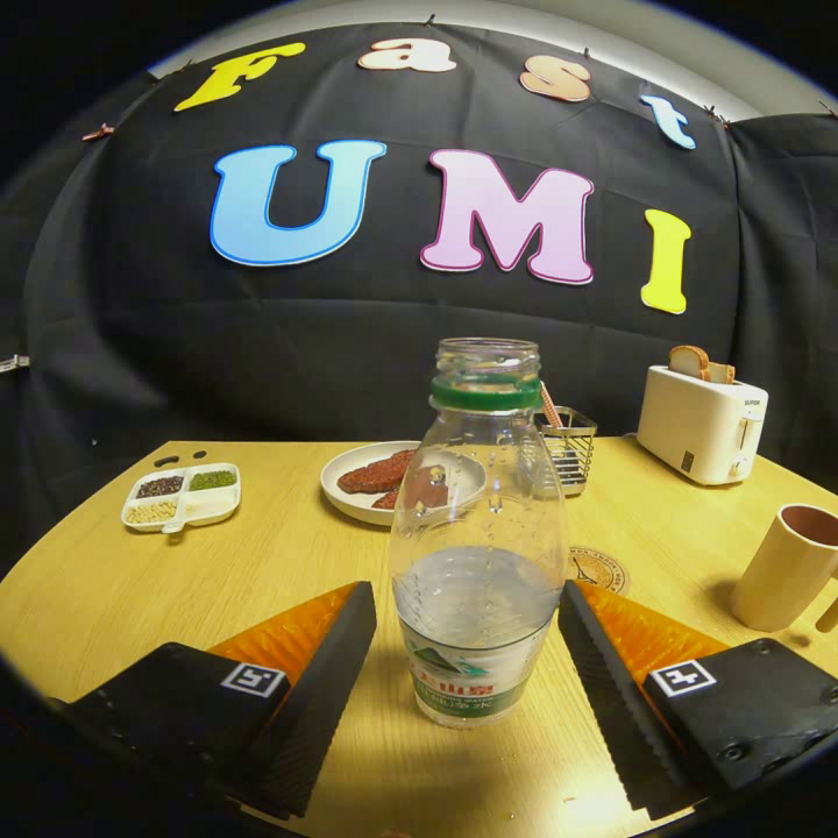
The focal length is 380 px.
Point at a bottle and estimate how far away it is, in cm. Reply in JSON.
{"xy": [478, 510], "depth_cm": 9.8}
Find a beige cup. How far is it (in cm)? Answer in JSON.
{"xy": [778, 591], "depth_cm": 18.1}
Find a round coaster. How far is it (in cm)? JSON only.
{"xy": [597, 568], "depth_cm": 28.9}
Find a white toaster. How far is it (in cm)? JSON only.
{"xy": [701, 426], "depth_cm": 45.8}
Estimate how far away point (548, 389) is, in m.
0.689
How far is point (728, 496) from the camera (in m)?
0.434
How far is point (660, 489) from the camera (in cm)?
45.7
